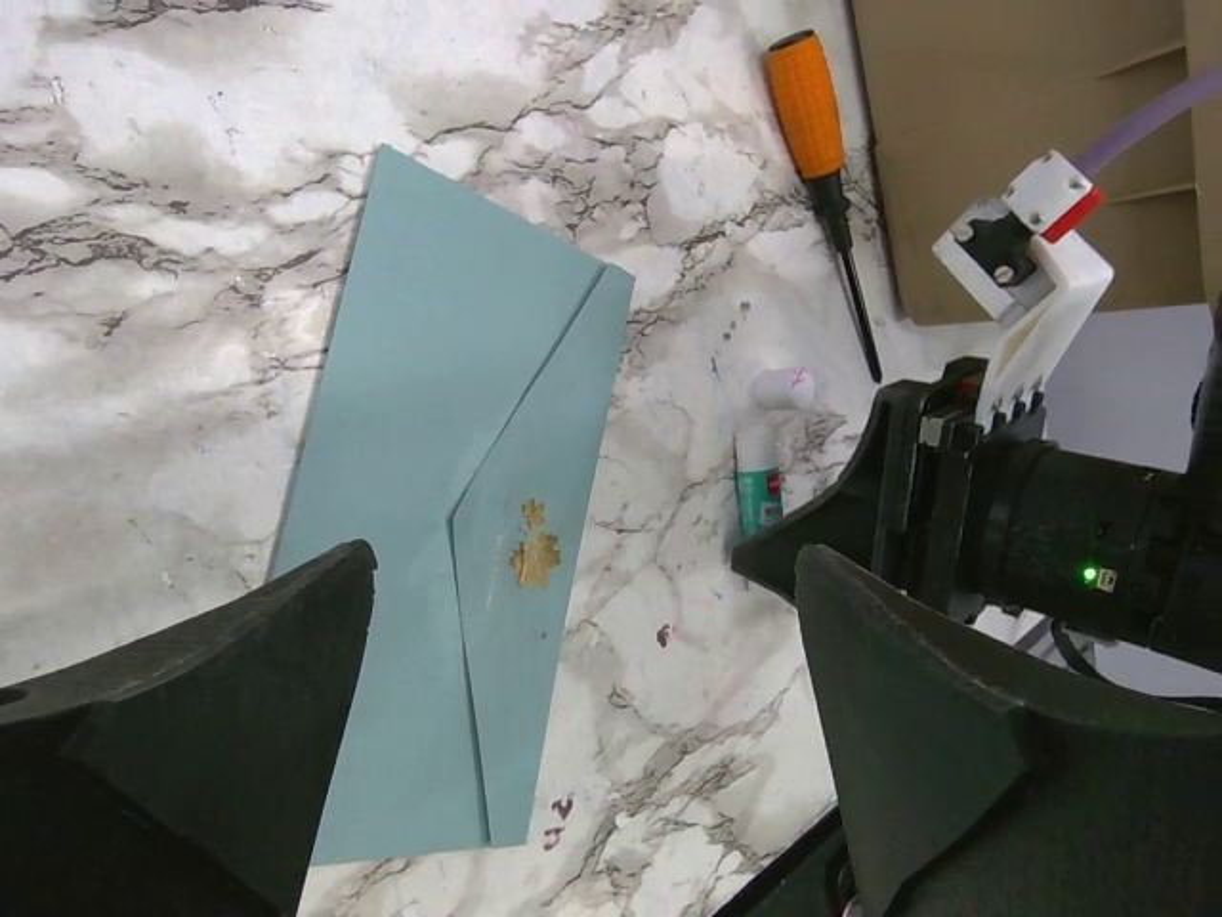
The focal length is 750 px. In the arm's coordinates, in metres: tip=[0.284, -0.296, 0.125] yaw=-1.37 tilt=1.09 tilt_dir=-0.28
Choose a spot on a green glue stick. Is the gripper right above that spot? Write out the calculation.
Green glue stick: pixel (757, 478)
Going straight down, the gripper lands at: (359, 537)
Offset right in the image ≈ 0.187 m
Offset up in the image ≈ 0.020 m
Image right, in the arm's axes = (cos(yaw), sin(yaw)) = (cos(-1.37), sin(-1.37)) = (0.199, -0.980)
Image up, in the arm's axes = (-sin(yaw), cos(yaw)) = (0.980, 0.199)
Move = offset right × image right + offset up × image up = 0.187 × (0.199, -0.980) + 0.020 × (0.980, 0.199) = (0.057, -0.179) m
Goal = tip + move = (0.284, -0.296) + (0.057, -0.179) = (0.341, -0.475) m
Distance to move = √(0.057² + (-0.179)²) = 0.188 m
Lined up (within 0.02 m)? 0.188 ≥ 0.02, so no
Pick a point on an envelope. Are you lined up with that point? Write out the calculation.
Envelope: pixel (472, 358)
Going straight down, the gripper lands at: (359, 537)
Offset right in the image ≈ 0.039 m
Offset up in the image ≈ 0.059 m
Image right, in the arm's axes = (cos(yaw), sin(yaw)) = (cos(-1.37), sin(-1.37)) = (0.199, -0.980)
Image up, in the arm's axes = (-sin(yaw), cos(yaw)) = (0.980, 0.199)
Move = offset right × image right + offset up × image up = 0.039 × (0.199, -0.980) + 0.059 × (0.980, 0.199) = (0.066, -0.026) m
Goal = tip + move = (0.284, -0.296) + (0.066, -0.026) = (0.350, -0.322) m
Distance to move = √(0.066² + (-0.026)²) = 0.071 m
Lined up (within 0.02 m)? 0.071 ≥ 0.02, so no
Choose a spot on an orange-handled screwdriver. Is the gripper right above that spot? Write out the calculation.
Orange-handled screwdriver: pixel (799, 75)
Going straight down, the gripper lands at: (359, 537)
Offset right in the image ≈ 0.195 m
Offset up in the image ≈ 0.208 m
Image right, in the arm's axes = (cos(yaw), sin(yaw)) = (cos(-1.37), sin(-1.37)) = (0.199, -0.980)
Image up, in the arm's axes = (-sin(yaw), cos(yaw)) = (0.980, 0.199)
Move = offset right × image right + offset up × image up = 0.195 × (0.199, -0.980) + 0.208 × (0.980, 0.199) = (0.243, -0.150) m
Goal = tip + move = (0.284, -0.296) + (0.243, -0.150) = (0.527, -0.446) m
Distance to move = √(0.243² + (-0.150)²) = 0.286 m
Lined up (within 0.02 m)? 0.286 ≥ 0.02, so no
